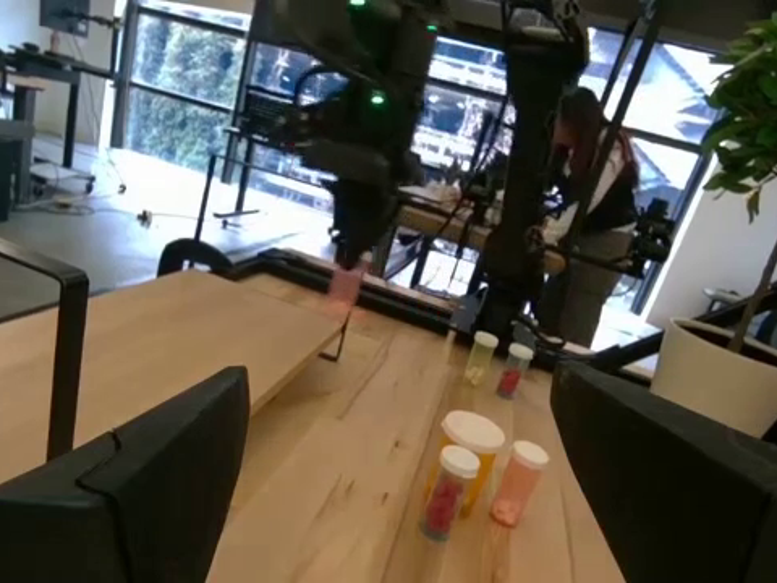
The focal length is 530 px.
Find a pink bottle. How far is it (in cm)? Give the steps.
Location: (528, 460)
Opposite edges: (497, 521), (535, 444)
Size in the image = sqrt((535 - 497)**2 + (521 - 444)**2) = 86 px
True size ~ 6.6 cm
Depth = focal length * true size / size in the image = 530 * 6.6 / 86 = 40.7 cm
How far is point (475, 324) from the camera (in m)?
0.740
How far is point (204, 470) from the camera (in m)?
0.083
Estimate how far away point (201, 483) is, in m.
0.083
